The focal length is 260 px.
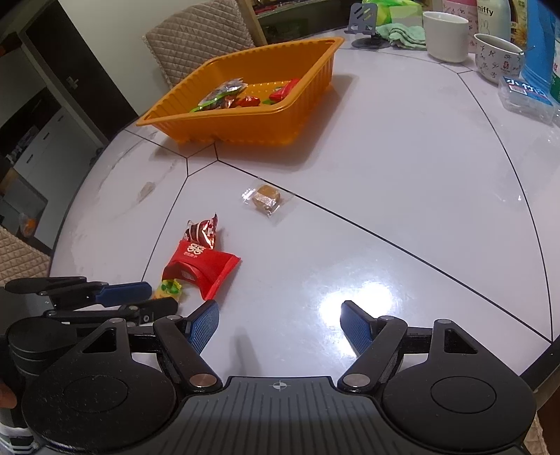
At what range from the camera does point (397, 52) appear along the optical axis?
35.2 centimetres

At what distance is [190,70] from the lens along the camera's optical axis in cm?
93.7

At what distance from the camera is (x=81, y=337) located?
109 mm

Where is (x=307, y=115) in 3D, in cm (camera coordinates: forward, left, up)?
(29.5, -3.4, 15.6)

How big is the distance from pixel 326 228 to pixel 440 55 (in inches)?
15.40

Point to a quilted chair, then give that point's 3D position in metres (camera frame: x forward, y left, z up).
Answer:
(199,46), at (0.861, 0.354, 0.854)

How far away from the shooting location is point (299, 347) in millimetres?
172

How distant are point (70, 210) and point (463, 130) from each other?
27.37 inches

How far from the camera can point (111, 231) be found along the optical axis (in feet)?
1.04

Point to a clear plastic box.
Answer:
[524, 98]

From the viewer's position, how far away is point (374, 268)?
0.601 feet

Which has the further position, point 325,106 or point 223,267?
point 325,106

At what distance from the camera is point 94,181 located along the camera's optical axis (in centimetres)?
44.6

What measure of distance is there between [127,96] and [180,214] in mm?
1349

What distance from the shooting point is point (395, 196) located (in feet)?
0.68

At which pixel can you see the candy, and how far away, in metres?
(168, 288), 0.212 metres

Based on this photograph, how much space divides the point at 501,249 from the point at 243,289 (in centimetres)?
21.4

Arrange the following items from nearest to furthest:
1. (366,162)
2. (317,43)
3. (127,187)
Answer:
(366,162) < (317,43) < (127,187)

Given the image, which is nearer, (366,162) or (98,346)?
(98,346)

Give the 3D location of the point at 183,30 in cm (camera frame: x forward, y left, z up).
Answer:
(78.6, 41.7, 90.5)
